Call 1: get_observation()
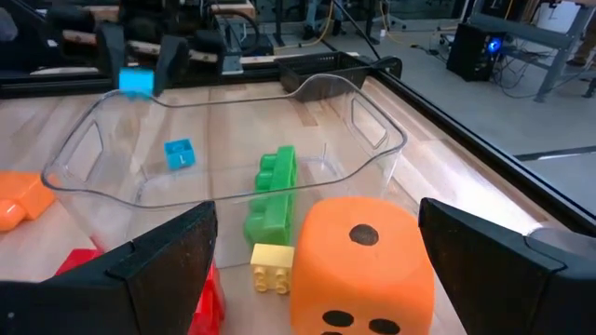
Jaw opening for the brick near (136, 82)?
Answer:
3 cm.
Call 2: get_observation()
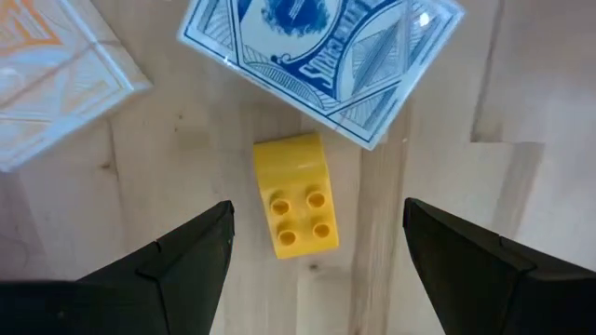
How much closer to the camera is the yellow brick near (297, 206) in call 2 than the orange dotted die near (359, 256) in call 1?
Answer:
2 cm.
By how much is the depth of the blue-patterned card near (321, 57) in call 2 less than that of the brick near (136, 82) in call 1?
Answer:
19 cm.
